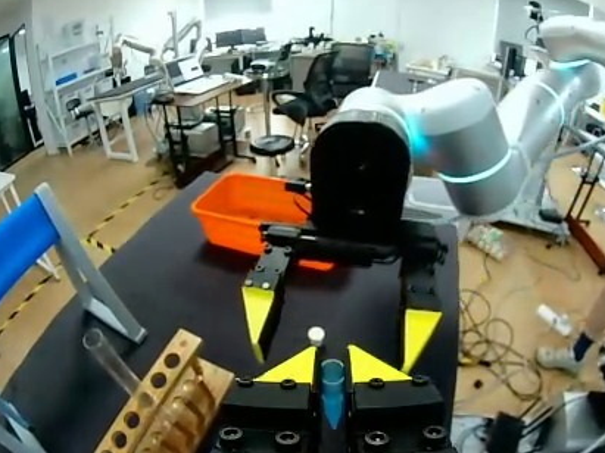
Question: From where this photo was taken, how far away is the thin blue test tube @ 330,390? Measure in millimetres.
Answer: 116 mm

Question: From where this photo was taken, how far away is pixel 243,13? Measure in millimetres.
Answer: 4760 mm

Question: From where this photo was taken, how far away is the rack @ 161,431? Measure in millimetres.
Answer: 264 mm

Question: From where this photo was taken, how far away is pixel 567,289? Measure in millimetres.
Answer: 1373 mm

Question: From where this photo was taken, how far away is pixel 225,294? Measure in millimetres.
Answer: 514 mm

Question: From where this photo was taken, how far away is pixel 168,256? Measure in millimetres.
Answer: 593 mm

